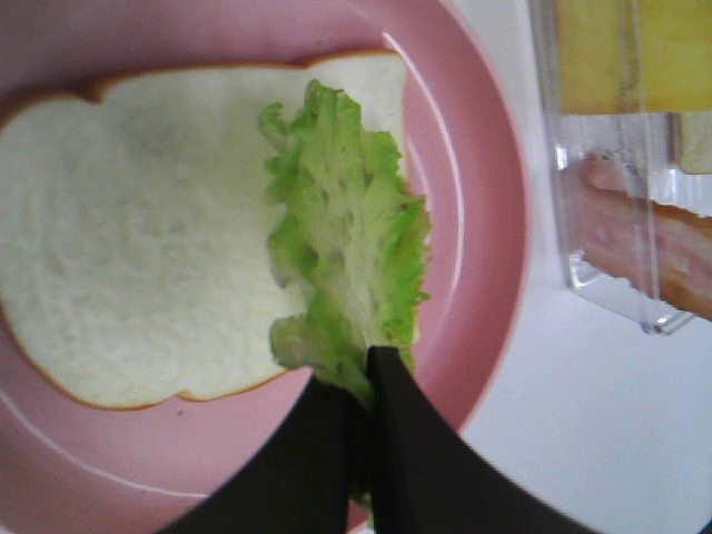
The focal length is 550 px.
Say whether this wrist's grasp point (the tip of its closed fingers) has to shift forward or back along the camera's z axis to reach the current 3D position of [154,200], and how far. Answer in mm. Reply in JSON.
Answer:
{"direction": "forward", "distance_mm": 31}

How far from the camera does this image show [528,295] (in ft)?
0.907

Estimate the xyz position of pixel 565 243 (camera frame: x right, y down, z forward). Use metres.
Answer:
(0.108, 0.000, 0.281)

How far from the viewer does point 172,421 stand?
187mm

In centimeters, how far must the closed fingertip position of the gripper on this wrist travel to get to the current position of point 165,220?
7.2

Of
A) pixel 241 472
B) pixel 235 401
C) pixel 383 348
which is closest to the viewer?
pixel 241 472

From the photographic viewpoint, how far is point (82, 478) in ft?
0.560

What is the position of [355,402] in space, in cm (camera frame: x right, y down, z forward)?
(0.0, 2.9, 9.9)

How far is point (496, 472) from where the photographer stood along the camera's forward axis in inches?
2.86

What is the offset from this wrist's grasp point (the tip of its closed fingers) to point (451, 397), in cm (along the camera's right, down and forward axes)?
(4.0, 3.2, 10.4)

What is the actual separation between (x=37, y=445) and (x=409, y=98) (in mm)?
163

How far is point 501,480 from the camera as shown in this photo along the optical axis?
70mm

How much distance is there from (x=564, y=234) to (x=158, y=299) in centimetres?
20.5

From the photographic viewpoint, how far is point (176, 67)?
6.00 inches

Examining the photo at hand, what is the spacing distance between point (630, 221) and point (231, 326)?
0.568ft

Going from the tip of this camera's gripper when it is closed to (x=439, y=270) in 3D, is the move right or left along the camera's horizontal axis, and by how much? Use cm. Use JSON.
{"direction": "right", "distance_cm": 3.6}

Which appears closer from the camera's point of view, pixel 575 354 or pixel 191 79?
pixel 191 79

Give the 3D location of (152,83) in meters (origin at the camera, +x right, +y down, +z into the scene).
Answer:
(-0.054, -0.042, 0.148)

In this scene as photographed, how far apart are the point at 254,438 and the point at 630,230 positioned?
0.582 ft

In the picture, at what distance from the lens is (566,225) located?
27.7 cm

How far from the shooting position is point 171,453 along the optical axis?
0.619 ft

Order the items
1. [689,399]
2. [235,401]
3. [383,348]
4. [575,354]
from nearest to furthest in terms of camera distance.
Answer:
1. [383,348]
2. [235,401]
3. [575,354]
4. [689,399]

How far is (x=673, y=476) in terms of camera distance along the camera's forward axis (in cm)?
38.9

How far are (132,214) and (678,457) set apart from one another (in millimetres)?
404

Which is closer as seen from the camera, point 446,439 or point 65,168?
point 446,439

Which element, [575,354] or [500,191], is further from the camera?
[575,354]

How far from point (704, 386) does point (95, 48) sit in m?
0.422
